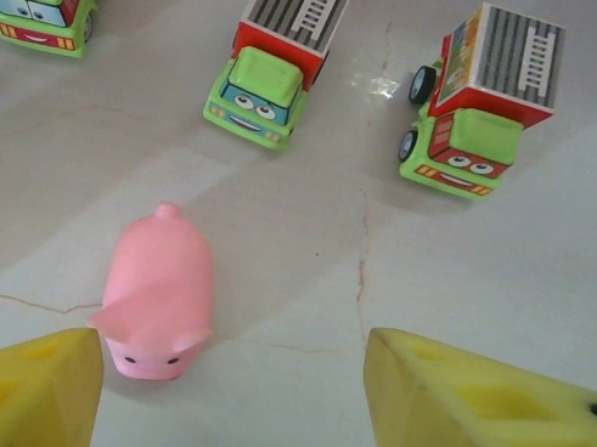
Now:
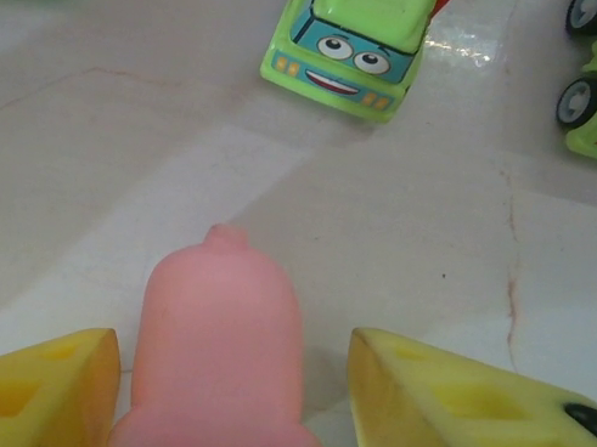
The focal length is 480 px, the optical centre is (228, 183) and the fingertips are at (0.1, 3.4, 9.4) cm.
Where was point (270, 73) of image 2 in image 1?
[208, 115]
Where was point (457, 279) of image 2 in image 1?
[326, 257]
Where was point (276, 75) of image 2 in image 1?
[212, 117]
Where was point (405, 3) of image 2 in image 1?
[281, 78]
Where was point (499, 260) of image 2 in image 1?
[354, 246]
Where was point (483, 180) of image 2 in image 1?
[347, 193]
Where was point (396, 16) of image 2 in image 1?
[276, 86]
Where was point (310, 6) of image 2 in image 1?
[227, 77]
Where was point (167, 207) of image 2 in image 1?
[136, 197]
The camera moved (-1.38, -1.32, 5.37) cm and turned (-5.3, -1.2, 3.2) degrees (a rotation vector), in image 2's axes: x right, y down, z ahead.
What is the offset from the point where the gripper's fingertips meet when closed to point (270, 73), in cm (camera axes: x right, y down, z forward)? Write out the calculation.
Match in image 1: (208, 115)
Lens distortion: small
Corrected for the turn = (208, 115) rotated by (5.3, 1.2, -3.2) degrees = (213, 70)
Shift in x = 213 - 270 = -57 px
Pixels from centre = 213 - 228 = -15 px
Depth = (focal length * move right - pixels from centre * move ahead) / shift = (480 * (-1.38) - (-15) * 5.37) / (-57) = (-662.4 - (-80.55)) / (-57) = -581.85 / (-57) = 10.2 cm
Right of the camera = (x - centre x) * depth / focal length = (270 - 228) * 10.2 / 480 = 0.9 cm
Down from the camera = (y - centre y) * depth / focal length = (73 - 183) * 10.2 / 480 = -2.3 cm
From the fingertips = (right, down, depth) - fingertips = (0.9, -2.3, 10.2) - (0.1, 3.4, 9.4) = (0.8, -5.7, 0.8) cm
If I closed now, would that point be between the fingertips? no
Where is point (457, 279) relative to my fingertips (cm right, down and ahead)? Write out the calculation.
Match in image 1: (326, 257)
Lens distortion: small
Corrected for the turn = (326, 257) rotated by (5.3, 1.2, -3.2) degrees = (338, 206)
Shift in x = 338 - 457 = -119 px
Pixels from centre = 338 - 228 = 110 px
Depth = (focal length * move right - pixels from centre * move ahead) / shift = (480 * (-1.38) - 110 * 5.37) / (-119) = (-662.4 - 590.7) / (-119) = -1253.1 / (-119) = 10.5 cm
Right of the camera = (x - centre x) * depth / focal length = (457 - 228) * 10.5 / 480 = 5.0 cm
Down from the camera = (y - centre y) * depth / focal length = (279 - 183) * 10.5 / 480 = 2.1 cm
From the fingertips = (right, down, depth) - fingertips = (5.0, 2.1, 10.5) - (0.1, 3.4, 9.4) = (4.9, -1.3, 1.1) cm
If I closed now, would that point be between the fingertips? no
